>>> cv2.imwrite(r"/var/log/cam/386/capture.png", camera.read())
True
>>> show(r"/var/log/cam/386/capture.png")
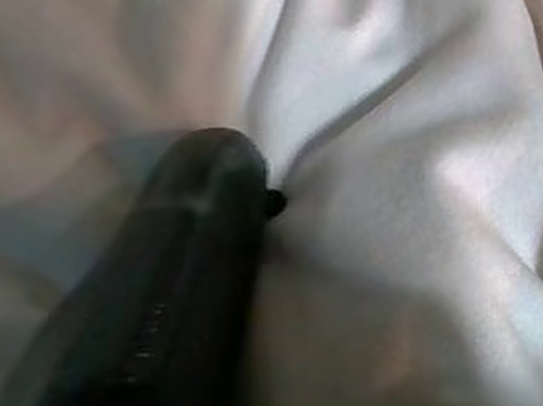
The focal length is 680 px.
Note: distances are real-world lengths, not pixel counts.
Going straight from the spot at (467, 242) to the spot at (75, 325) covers 4.0 cm.
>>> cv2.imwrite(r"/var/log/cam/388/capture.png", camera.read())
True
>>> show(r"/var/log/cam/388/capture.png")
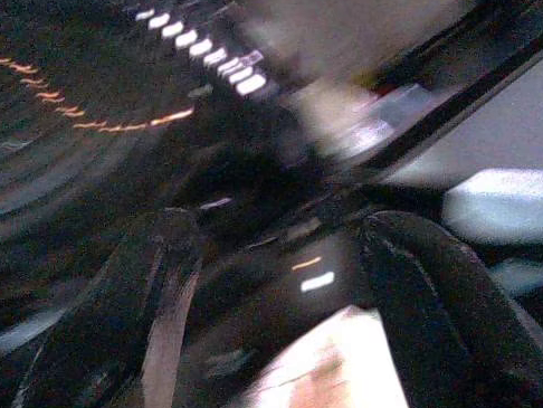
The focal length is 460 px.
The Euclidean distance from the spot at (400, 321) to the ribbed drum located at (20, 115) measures 49.6 cm.
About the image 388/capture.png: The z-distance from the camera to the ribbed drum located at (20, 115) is 46.9 cm.
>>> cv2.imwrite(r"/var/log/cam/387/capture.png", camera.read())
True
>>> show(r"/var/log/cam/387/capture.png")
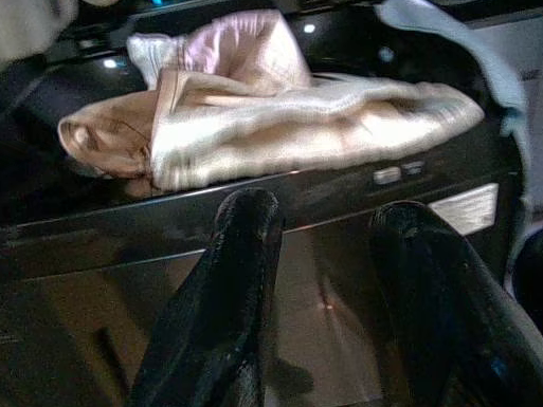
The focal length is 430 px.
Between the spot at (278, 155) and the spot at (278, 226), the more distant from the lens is the spot at (278, 155).
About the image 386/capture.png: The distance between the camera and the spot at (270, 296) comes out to 8.5 cm.
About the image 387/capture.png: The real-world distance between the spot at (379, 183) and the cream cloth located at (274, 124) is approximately 9.0 cm.
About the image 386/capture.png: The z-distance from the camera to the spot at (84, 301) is 6.8 cm.
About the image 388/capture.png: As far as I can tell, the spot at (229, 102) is 46.3 cm from the camera.
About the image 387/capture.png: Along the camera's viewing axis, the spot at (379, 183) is 32.0 cm out.
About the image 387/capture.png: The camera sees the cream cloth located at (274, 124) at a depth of 30.8 cm.
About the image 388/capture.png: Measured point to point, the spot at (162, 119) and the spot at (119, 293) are 42.0 cm apart.
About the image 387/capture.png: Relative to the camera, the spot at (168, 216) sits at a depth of 33.0 cm.
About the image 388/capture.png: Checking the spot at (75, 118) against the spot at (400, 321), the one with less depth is the spot at (400, 321).
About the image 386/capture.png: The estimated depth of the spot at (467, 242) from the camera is 7.3 cm.
